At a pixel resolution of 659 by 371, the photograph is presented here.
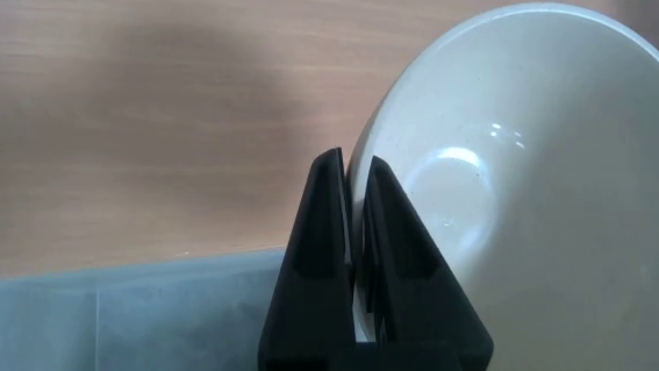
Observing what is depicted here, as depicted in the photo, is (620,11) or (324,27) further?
(620,11)

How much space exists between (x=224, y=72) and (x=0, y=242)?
0.567ft

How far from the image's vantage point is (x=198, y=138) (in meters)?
0.26

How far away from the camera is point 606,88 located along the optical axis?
14.1 centimetres

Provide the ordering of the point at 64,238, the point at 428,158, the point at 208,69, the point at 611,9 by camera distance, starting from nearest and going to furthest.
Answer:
the point at 428,158 → the point at 64,238 → the point at 208,69 → the point at 611,9

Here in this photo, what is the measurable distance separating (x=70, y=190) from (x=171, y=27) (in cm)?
13.7

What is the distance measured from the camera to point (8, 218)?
0.21 m

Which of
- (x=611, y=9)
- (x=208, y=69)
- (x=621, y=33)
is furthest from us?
(x=611, y=9)

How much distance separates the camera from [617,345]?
137mm

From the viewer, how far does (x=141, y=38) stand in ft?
0.87

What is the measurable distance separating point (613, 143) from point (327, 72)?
0.692ft

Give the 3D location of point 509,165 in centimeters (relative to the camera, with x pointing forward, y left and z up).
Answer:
(16.9, -8.0, 0.9)

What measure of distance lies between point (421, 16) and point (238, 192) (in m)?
0.25

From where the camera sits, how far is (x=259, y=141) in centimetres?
27.2

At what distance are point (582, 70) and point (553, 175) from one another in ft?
0.15

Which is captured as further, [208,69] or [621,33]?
[208,69]

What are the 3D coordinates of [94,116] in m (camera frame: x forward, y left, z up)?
(0.239, 0.152, 0.044)

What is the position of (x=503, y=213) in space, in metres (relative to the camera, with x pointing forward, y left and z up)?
(0.173, -0.078, -0.013)

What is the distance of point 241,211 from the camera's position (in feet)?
0.83

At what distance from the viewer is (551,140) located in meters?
0.16

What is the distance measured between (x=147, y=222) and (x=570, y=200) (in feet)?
0.74

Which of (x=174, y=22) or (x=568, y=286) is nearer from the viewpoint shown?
(x=568, y=286)

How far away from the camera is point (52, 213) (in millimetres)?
216
